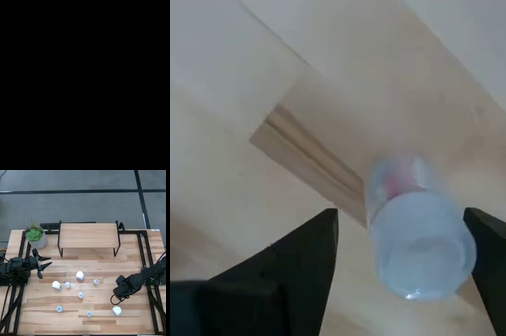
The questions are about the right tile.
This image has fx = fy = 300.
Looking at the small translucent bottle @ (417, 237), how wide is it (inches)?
1.1 in
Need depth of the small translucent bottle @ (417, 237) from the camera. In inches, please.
3.1 in
